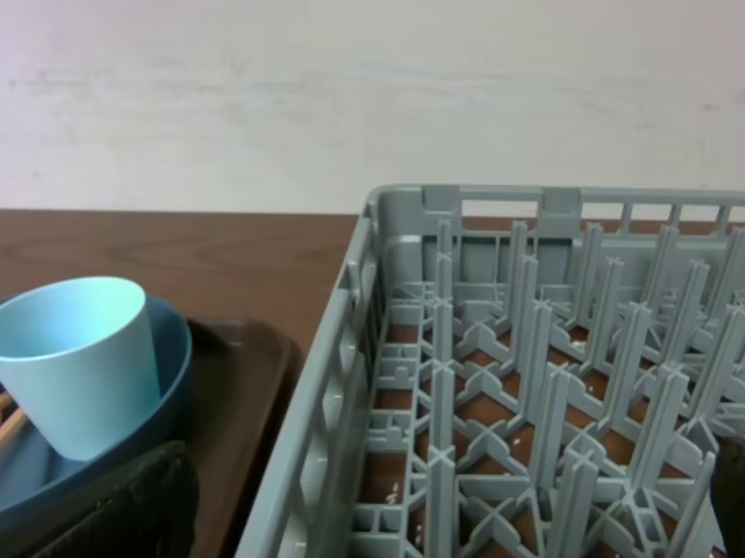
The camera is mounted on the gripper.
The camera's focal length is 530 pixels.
**Question:** How far to go forward till I'm level with the light blue cup near (89,367)?
A) 237mm B) 145mm
**Answer:** B)

**Question:** How far to go forward till I'm level with the blue plate near (30,475)?
A) 99mm B) 146mm
**Answer:** B)

**Question:** How far to go forward till I'm level with the grey rack near (619,357)?
A) 119mm B) 195mm C) 319mm D) 524mm
**Answer:** B)

